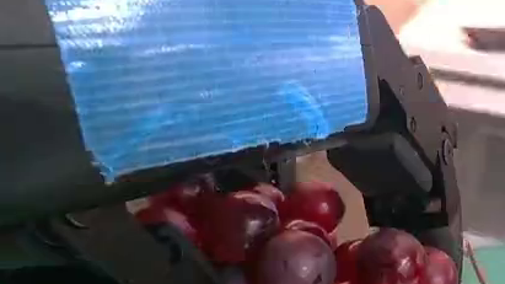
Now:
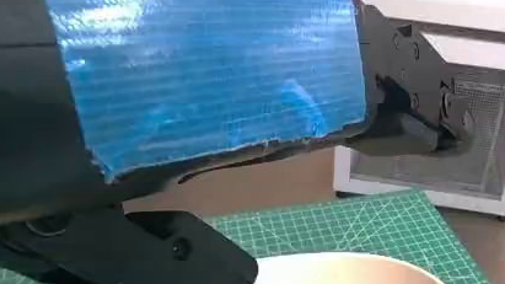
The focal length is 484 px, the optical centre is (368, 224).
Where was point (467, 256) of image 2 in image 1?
out of view
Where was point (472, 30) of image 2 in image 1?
out of view
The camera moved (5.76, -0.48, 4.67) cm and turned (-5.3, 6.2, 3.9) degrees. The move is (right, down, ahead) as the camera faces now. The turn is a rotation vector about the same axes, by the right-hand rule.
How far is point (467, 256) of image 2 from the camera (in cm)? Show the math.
Same point in image 1: out of view, so can't triangulate
Depth ≈ 42.8 cm
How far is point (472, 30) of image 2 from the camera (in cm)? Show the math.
Same point in image 1: out of view, so can't triangulate
Depth ≈ 113.3 cm
